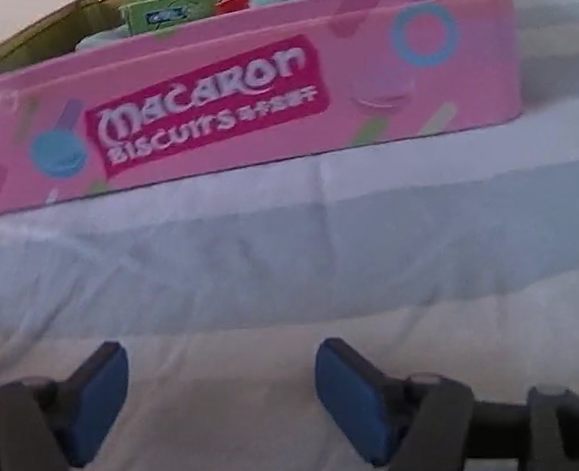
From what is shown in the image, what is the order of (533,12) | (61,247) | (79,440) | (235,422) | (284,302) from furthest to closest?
(533,12)
(61,247)
(284,302)
(235,422)
(79,440)

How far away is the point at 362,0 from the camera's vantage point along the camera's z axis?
0.729 ft

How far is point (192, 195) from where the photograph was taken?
10.16 inches

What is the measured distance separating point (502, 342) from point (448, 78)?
13.2cm

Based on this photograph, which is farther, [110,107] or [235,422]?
[110,107]

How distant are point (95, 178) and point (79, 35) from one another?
10.22 inches

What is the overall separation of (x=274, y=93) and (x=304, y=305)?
4.10 inches

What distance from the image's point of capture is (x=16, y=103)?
0.24m

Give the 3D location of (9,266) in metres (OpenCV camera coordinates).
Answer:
(-0.130, 0.015, 0.241)

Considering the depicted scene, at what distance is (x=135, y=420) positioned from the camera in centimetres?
16.0

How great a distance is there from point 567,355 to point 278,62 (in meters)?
0.17

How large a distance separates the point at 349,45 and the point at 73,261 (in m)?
0.15

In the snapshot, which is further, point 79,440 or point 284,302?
point 284,302

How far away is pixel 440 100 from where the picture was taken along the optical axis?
249 millimetres

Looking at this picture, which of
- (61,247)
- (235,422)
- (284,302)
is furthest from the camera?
(61,247)

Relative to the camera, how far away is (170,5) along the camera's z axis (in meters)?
0.44

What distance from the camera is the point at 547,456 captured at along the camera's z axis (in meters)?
0.07

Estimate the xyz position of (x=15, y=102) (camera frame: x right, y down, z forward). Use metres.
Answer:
(-0.131, -0.065, 0.244)

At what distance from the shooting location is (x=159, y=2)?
0.44 m

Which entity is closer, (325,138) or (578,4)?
(325,138)

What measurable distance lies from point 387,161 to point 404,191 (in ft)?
0.08

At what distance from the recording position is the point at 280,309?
0.19 metres

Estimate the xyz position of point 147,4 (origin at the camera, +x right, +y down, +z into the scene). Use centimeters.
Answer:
(-11.7, -19.5, 44.0)
